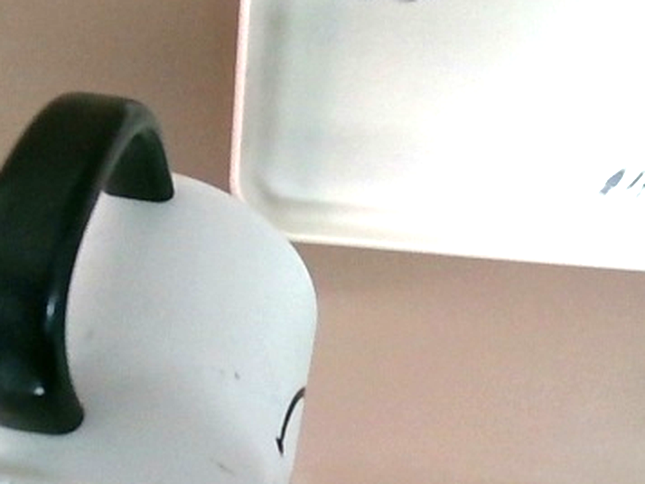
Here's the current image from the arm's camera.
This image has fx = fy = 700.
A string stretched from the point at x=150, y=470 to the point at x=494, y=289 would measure 312 millimeters.
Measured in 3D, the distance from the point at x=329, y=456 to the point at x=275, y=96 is 275 millimeters.
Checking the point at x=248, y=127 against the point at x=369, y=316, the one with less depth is the point at x=248, y=127.
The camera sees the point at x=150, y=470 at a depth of 118 millimeters.
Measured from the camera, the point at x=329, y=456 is 488 millimeters away.
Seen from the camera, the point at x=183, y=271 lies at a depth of 150 millimeters.
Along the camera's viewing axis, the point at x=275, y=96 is 322 millimeters out.
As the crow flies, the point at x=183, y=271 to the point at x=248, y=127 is 188 millimeters.
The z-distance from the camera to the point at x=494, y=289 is 402 millimeters.
